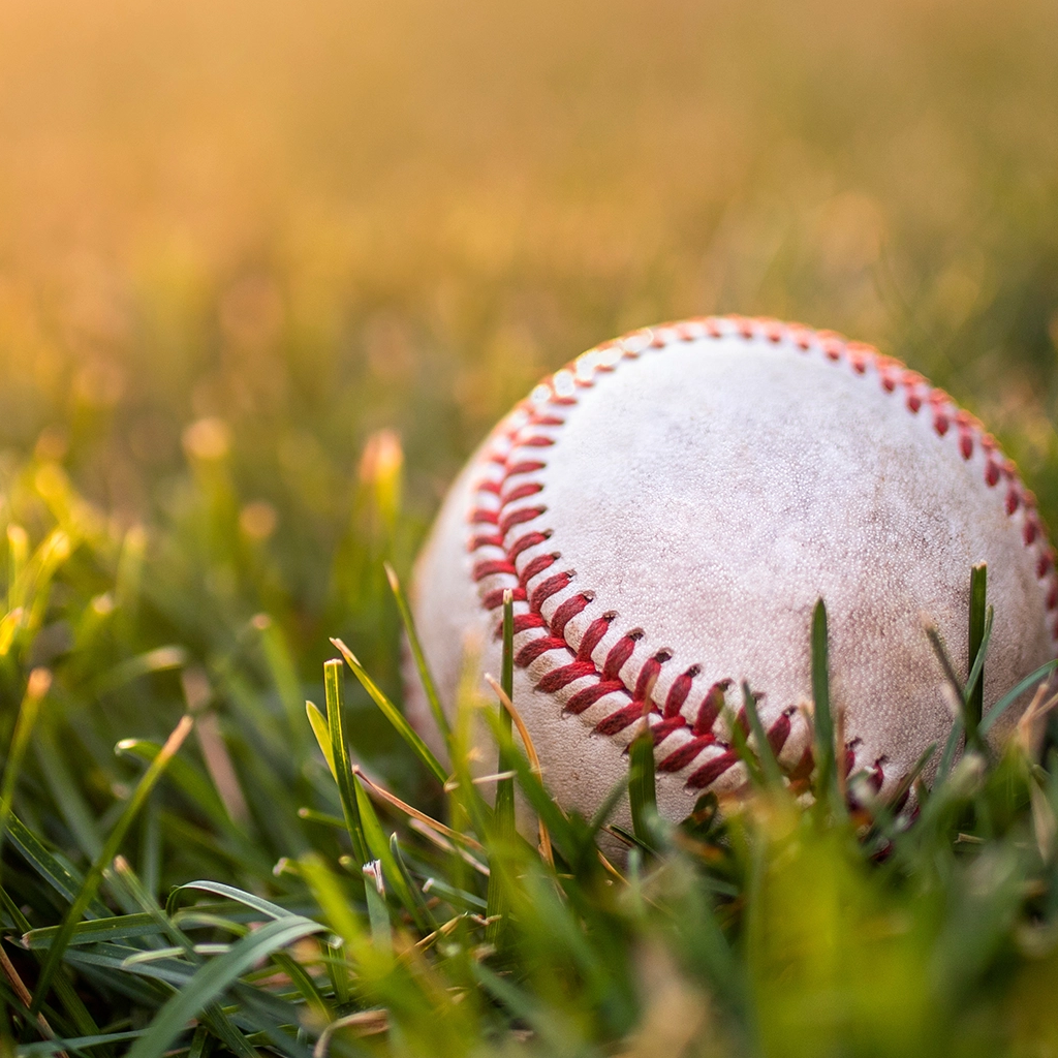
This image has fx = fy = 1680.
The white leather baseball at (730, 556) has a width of 2.8 inches.
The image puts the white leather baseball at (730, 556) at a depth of 7.4 inches.
